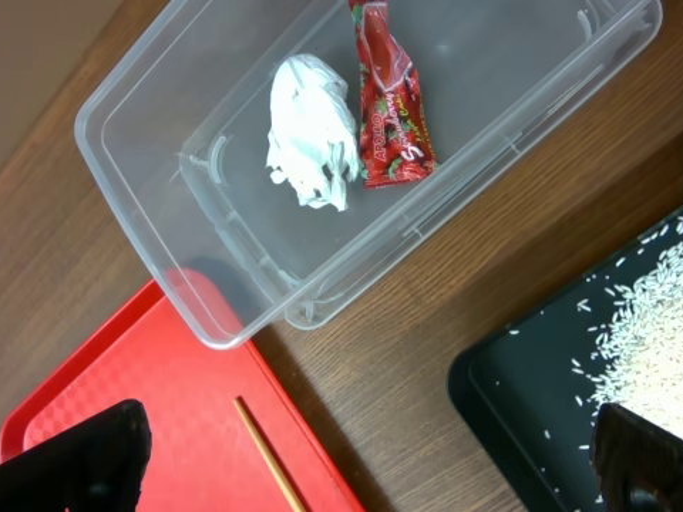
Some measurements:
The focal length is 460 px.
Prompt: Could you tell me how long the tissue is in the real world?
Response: It comes to about 10.2 cm.

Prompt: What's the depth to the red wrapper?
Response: The depth is 31.3 cm.

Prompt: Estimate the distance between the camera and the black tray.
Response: Roughly 30.2 cm from the viewpoint.

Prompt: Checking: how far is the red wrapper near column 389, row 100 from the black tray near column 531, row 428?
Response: Straight line: 23.9 cm.

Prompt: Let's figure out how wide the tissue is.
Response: About 6.2 cm.

